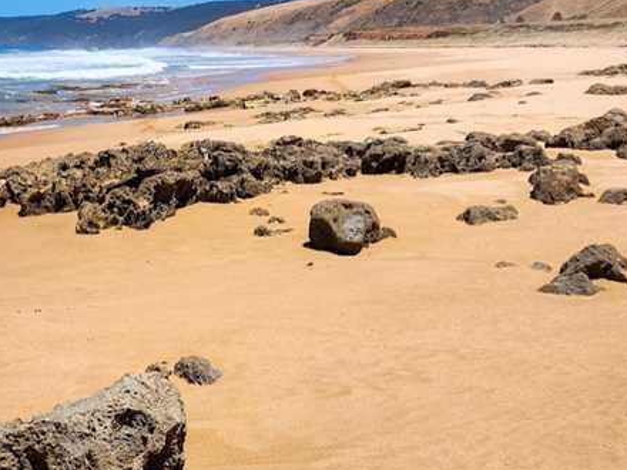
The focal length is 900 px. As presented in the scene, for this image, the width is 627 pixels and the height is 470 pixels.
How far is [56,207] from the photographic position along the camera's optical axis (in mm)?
13444

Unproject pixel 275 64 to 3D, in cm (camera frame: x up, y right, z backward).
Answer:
(1244, -285, -6673)

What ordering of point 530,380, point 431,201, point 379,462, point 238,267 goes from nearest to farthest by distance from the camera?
point 379,462, point 530,380, point 238,267, point 431,201

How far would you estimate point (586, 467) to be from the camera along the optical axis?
519 centimetres

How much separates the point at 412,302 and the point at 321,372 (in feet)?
6.53

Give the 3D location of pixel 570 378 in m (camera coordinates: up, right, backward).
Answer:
(-1.02, 1.81, -6.52)

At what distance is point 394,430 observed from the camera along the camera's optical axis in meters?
5.79

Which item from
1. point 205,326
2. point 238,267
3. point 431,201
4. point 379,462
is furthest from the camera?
point 431,201

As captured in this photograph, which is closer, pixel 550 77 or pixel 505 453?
pixel 505 453

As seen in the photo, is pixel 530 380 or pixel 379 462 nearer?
pixel 379 462

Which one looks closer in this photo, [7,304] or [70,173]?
[7,304]

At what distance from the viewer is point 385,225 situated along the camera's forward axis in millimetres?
11773

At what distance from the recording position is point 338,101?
29.1 m

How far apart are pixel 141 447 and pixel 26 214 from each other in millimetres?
9767

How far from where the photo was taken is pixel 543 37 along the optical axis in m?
75.5

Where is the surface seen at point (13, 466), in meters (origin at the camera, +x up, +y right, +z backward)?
(-1.16, -1.50, -4.33)

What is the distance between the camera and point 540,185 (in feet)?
42.7

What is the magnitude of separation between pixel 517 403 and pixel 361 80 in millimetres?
35064

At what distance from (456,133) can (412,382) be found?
13.4 m

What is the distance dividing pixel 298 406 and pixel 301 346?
1216 millimetres

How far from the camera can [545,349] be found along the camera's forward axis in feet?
23.4

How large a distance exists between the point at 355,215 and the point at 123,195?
3932 mm

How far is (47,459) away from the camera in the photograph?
431 cm
